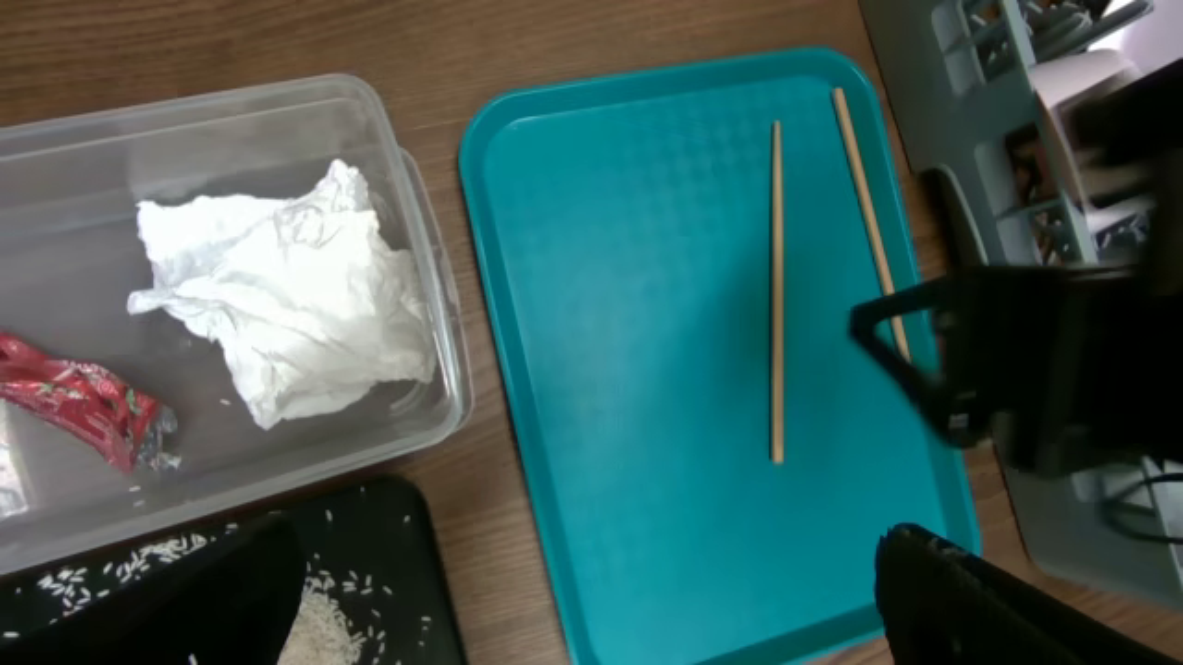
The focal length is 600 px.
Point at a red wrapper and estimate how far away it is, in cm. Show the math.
Location: (76, 396)
Edges: (62, 428), (99, 366)
Size in pixels = sqrt((99 - 62)**2 + (428 - 366)**2) = 72 px
Physical size ~ 4.0 cm
Depth = focal length * physical size / size in pixels = 600 * 4.0 / 72 = 33.3 cm
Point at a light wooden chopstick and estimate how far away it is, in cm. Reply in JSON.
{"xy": [840, 95], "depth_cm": 44.1}
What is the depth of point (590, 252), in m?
0.406
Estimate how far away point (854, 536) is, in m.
0.426
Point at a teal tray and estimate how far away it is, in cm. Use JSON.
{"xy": [708, 545], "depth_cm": 40.8}
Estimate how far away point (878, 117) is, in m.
0.436
